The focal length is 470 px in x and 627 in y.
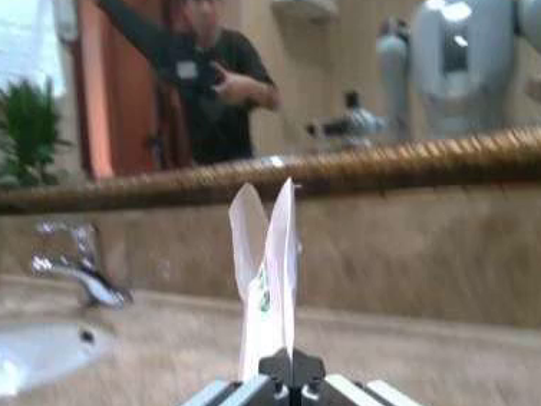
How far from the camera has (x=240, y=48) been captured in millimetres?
2133

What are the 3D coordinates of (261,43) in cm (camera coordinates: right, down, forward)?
(-5.0, -69.2, 274.0)

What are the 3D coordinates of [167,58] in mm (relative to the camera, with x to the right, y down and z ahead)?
(-464, -486, 2110)

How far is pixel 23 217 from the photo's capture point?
3.884 feet

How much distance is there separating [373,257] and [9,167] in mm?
1272

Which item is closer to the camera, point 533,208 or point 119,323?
point 533,208

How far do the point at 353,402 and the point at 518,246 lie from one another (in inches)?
18.24

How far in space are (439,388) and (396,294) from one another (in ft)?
0.580

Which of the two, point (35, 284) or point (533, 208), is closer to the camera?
point (533, 208)

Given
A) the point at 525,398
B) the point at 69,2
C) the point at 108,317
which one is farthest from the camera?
the point at 69,2

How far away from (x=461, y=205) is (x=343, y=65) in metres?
2.712

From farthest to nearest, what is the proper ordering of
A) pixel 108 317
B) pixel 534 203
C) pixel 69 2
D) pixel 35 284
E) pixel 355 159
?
pixel 69 2, pixel 35 284, pixel 108 317, pixel 355 159, pixel 534 203

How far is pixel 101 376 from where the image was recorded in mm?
556

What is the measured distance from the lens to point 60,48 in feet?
6.237

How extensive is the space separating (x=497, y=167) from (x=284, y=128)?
7.836 ft

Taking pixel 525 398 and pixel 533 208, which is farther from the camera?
pixel 533 208

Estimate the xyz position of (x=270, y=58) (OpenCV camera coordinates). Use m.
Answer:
(0.000, -0.639, 2.783)

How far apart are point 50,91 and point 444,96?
1.266 m

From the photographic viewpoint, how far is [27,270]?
118.2 cm

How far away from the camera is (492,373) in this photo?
45.9cm

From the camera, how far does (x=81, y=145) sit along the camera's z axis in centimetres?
196.9

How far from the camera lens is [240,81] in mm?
1873

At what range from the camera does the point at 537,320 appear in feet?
1.715
